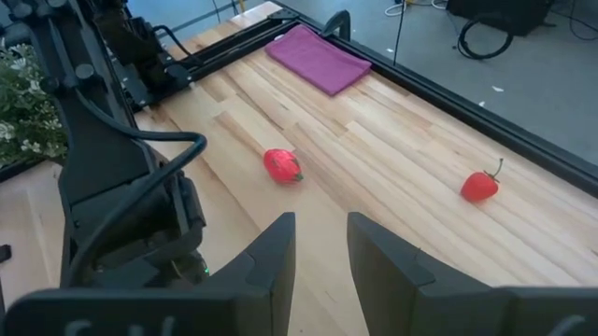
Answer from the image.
For the red strawberry at (480, 186) to stay on its side of the gripper but get farther away, must it move right or left in the camera's view? Right.
Is it accurate to tell a viewer of this photo that the red strawberry at (480, 186) sits on the right side of the small red pepper at (281, 162)? Yes.
